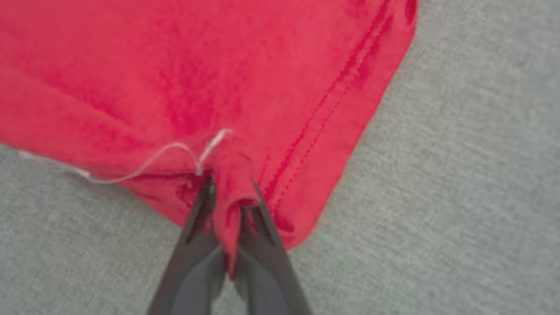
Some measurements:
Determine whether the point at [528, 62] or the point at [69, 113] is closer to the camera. The point at [69, 113].
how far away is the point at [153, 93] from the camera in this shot 135 mm.
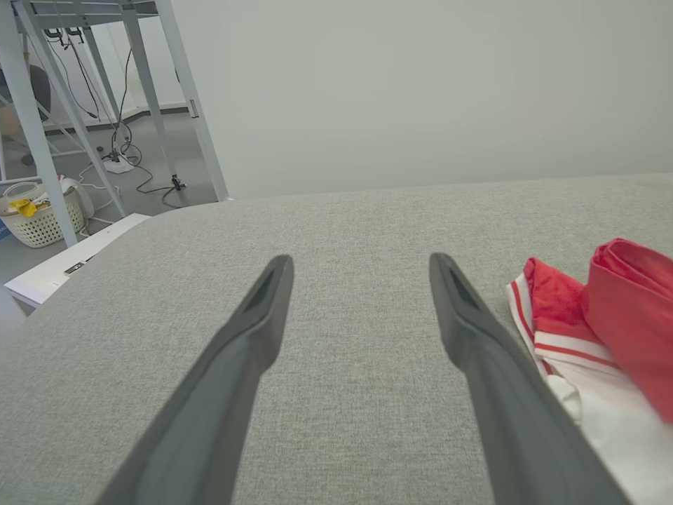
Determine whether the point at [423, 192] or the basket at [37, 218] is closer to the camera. The point at [423, 192].
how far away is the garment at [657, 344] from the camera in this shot 149 mm.
